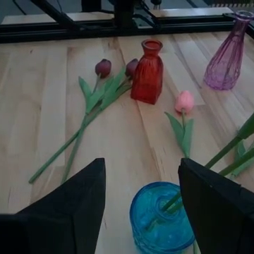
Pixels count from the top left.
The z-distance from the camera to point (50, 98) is 17.6 inches.
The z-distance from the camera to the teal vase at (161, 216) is 8.4 inches.
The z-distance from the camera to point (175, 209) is 8.5 inches.
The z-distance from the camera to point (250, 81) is 20.1 inches.
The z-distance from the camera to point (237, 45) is 17.2 inches.
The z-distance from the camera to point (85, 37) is 24.4 inches.
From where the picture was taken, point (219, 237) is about 2.8 inches away.
